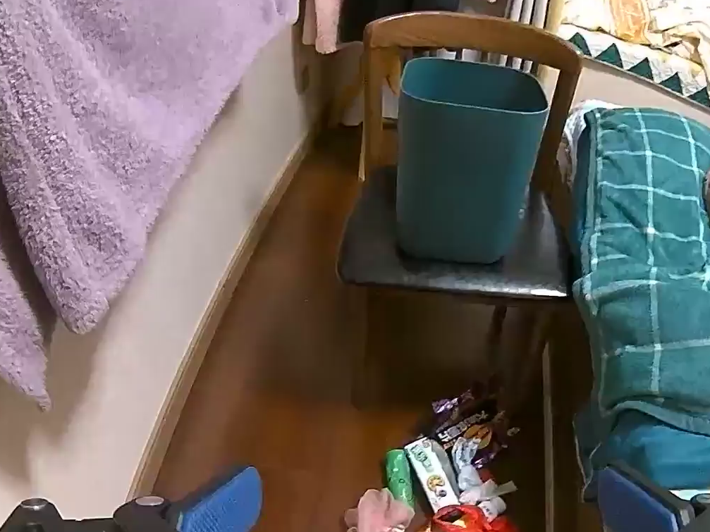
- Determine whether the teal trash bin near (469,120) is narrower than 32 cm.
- Yes
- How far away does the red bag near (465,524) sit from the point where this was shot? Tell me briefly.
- 97.2 cm from the camera.
